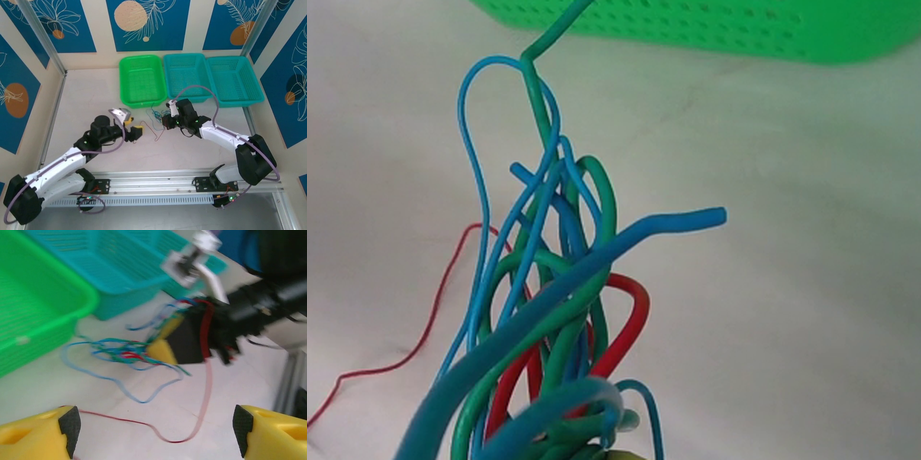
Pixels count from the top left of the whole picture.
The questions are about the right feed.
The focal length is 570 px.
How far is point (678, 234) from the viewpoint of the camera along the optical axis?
21.6cm

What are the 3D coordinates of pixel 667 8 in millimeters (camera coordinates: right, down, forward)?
(17, -75, 201)

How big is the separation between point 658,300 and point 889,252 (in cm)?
7.7

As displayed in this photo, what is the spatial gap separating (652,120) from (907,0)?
0.10 metres

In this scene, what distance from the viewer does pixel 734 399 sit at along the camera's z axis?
18.9 cm

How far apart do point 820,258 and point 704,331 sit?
0.05 m

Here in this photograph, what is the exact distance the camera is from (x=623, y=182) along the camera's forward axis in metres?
0.23

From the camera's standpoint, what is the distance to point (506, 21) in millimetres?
267

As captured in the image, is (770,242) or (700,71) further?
(700,71)

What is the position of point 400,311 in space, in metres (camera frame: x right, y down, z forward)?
(-0.095, 0.036, 0.245)

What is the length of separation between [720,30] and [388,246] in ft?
0.56

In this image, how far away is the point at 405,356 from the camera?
0.24 metres

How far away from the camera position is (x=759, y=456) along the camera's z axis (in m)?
0.18

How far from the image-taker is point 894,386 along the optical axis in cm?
17.6

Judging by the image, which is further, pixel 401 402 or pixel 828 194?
pixel 401 402

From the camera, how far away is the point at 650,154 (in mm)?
232

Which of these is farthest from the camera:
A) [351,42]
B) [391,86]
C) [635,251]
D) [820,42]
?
[351,42]
